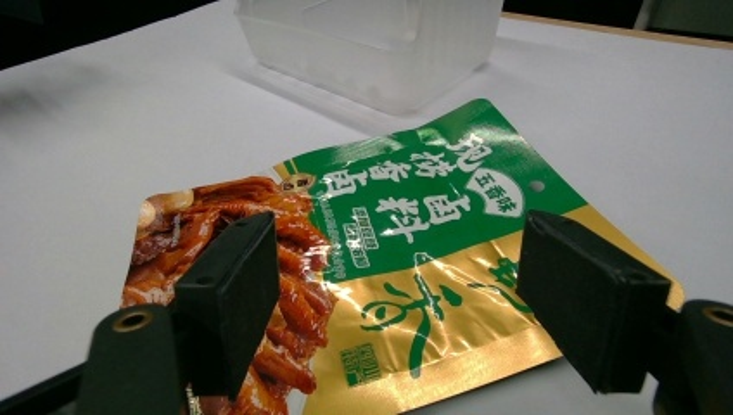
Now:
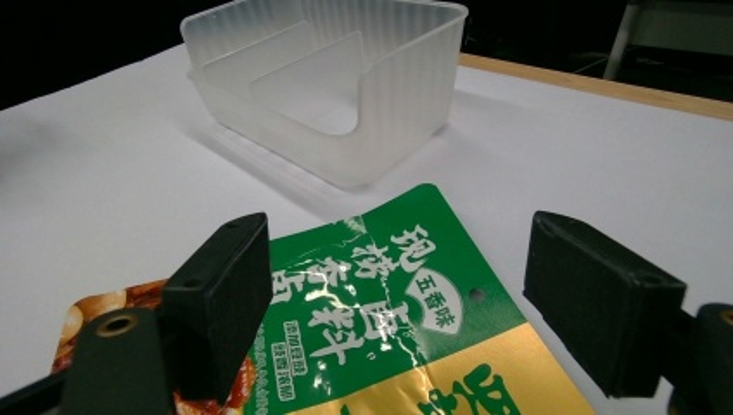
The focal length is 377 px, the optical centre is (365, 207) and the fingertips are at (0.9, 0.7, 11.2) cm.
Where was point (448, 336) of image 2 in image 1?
[511, 218]
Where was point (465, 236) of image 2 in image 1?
[521, 140]
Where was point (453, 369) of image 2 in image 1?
[519, 243]
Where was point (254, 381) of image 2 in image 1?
[330, 252]
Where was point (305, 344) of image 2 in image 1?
[374, 226]
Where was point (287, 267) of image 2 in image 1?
[349, 167]
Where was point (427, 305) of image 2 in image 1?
[488, 196]
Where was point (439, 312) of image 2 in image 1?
[501, 201]
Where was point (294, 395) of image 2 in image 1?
[369, 263]
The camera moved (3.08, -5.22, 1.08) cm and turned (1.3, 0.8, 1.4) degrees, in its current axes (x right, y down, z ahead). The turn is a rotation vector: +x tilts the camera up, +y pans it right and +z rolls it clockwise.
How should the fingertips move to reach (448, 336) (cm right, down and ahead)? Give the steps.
In image 1: (511, 218)
Lens distortion: small
Corrected for the turn = (511, 218) rotated by (-1.3, -0.8, -1.4) degrees = (505, 223)
Disparity in y = 223 − 336 = -113 px
Pixels from centre = 223 − 207 = 16 px
Depth = (focal length × move down − pixels from centre × move ahead) / disparity = (377 × (-5.22) − 16 × 1.08) / (-113) = (-1967.94 − 17.28) / (-113) = -1985.22 / (-113) = 17.6 cm
Right of the camera = (x − centre x) × depth / focal length = (448 − 365) × 17.6 / 377 = 3.9 cm
Down from the camera = (y − centre y) × depth / focal length = (336 − 207) × 17.6 / 377 = 6.0 cm
From the fingertips = (right, down, depth) − fingertips = (3.9, 6.0, 17.6) − (0.9, 0.7, 11.2) = (3.0, 5.3, 6.4) cm
Is that point where the fingertips would close? no
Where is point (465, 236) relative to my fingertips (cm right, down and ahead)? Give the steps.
In image 1: (521, 140)
Lens distortion: small
Corrected for the turn = (521, 140) rotated by (-1.3, -0.8, -1.4) degrees = (513, 145)
Disparity in y = 145 − 236 = -91 px
Pixels from centre = 145 − 207 = -62 px
Depth = (focal length × move down − pixels from centre × move ahead) / disparity = (377 × (-5.22) − (-62) × 1.08) / (-91) = (-1967.94 − (-66.96)) / (-91) = -1900.98 / (-91) = 20.9 cm
Right of the camera = (x − centre x) × depth / focal length = (465 − 365) × 20.9 / 377 = 5.5 cm
Down from the camera = (y − centre y) × depth / focal length = (236 − 207) × 20.9 / 377 = 1.6 cm
From the fingertips = (right, down, depth) − fingertips = (5.5, 1.6, 20.9) − (0.9, 0.7, 11.2) = (4.6, 0.9, 9.7) cm
Is that point where the fingertips would close? no
